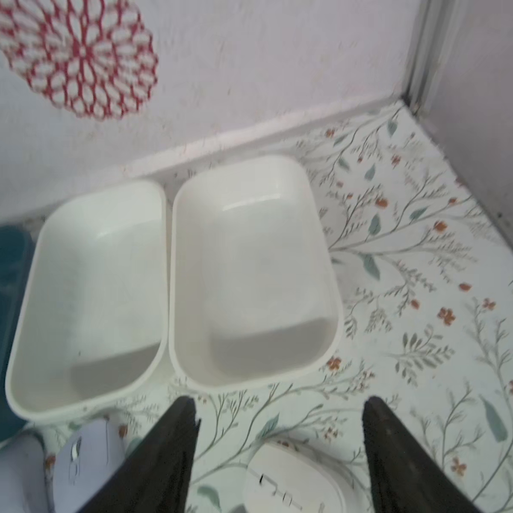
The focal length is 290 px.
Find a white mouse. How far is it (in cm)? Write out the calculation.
Location: (293, 479)
Edges: (246, 474), (351, 474)
Span in the image = 351 − 246 = 105 px
True span ≈ 9.7 cm
Distance from the camera = focal length × true span / span in the image = 290 × 9.7 / 105 = 26.8 cm
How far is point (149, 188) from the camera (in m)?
0.390
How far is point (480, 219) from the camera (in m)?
0.349
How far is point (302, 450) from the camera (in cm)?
27.4
